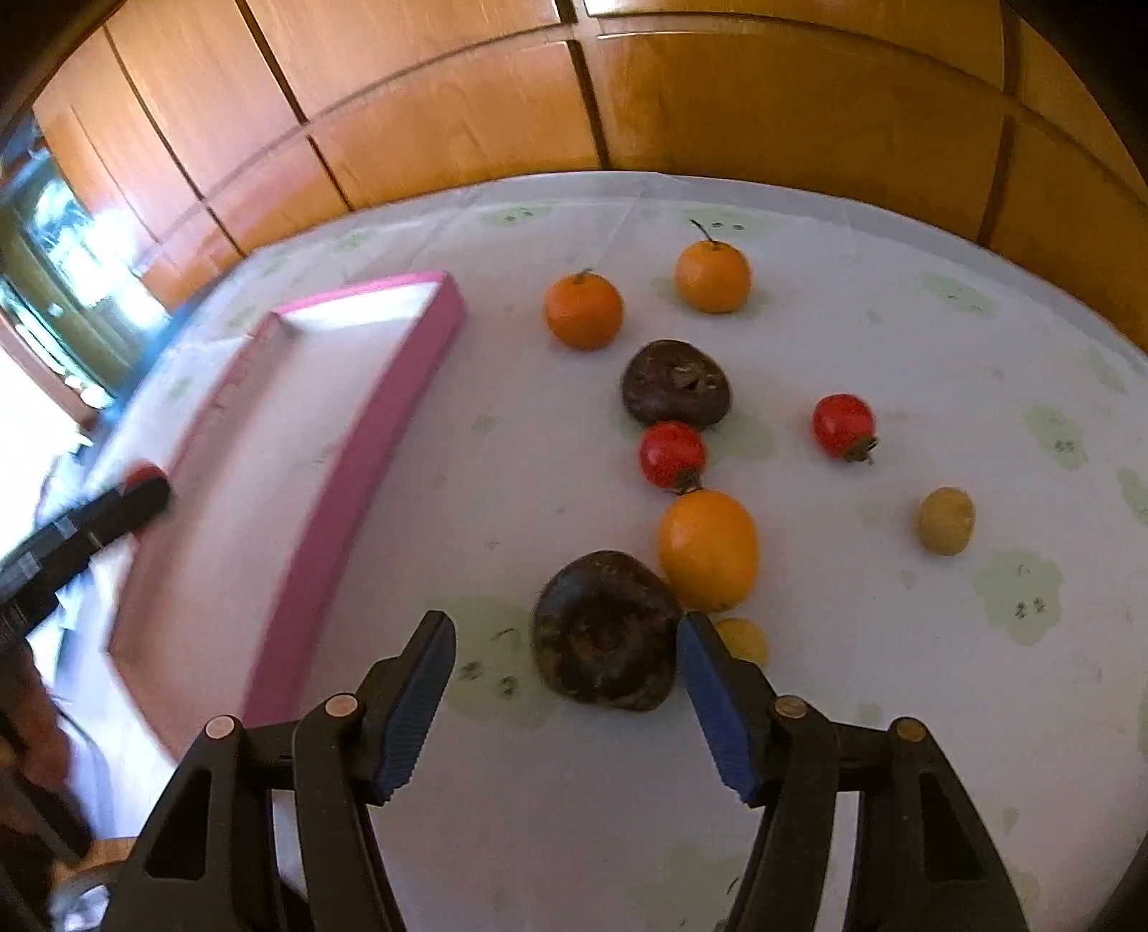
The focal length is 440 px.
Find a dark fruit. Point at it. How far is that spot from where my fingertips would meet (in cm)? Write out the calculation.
Where the fingertips would meet: pixel (568, 621), depth ≈ 12.9 cm
Dark fruit: pixel (608, 630), depth ≈ 11.8 cm
Ahead = object depth − fingertip depth = 11.8 − 12.9 = -1.1 cm
Right of the fingertips ≈ 1.1 cm
Down from the fingertips ≈ 0.0 cm
Total distance = √(ahead² + right² + down²) = √((-1.1)² + 1.1² + 0.0²) = 1.6 cm
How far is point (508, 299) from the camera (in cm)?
25.0
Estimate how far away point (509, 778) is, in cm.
13.0
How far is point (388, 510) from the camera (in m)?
0.193
